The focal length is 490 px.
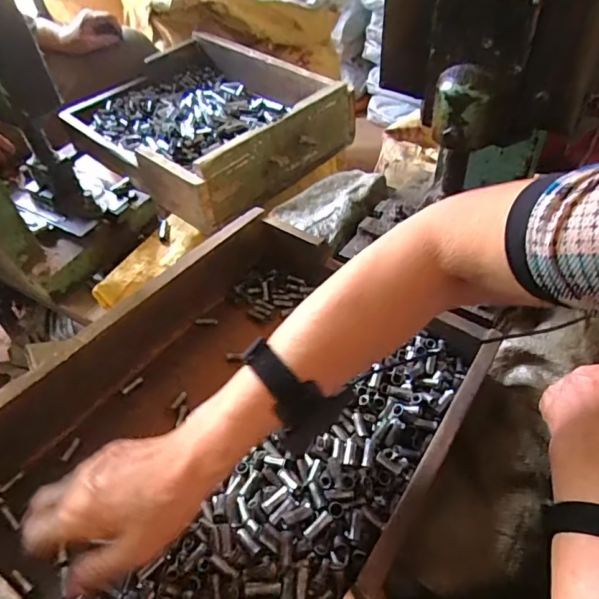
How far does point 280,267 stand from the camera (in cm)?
63.8

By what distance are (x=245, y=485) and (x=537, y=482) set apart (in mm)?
274

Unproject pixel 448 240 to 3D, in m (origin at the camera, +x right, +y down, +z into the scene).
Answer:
(0.098, -0.039, 0.325)

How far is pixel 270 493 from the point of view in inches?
16.02

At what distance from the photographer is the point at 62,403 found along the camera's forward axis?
485 millimetres

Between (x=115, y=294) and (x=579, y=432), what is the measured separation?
1.856ft

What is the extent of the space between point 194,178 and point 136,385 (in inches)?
12.51

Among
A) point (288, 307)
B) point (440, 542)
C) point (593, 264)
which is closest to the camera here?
point (593, 264)

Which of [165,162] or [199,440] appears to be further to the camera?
[165,162]

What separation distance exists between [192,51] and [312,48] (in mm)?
320

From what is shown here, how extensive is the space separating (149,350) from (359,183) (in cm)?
39.0

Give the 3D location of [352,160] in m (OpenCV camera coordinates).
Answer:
(0.187, -0.487, 1.724)

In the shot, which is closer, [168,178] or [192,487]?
[192,487]

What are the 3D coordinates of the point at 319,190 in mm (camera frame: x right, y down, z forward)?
(31, -164, 742)

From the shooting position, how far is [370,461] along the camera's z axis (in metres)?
0.426

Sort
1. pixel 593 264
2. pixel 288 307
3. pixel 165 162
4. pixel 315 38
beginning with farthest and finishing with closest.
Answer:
pixel 315 38 > pixel 165 162 > pixel 288 307 > pixel 593 264

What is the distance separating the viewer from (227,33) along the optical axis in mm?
1103

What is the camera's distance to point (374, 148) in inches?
68.03

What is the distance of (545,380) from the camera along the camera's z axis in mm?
540

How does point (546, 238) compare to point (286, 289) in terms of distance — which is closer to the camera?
point (546, 238)

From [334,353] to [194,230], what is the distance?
0.502 metres

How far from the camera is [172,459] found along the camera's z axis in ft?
1.080

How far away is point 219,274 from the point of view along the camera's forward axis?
673 millimetres
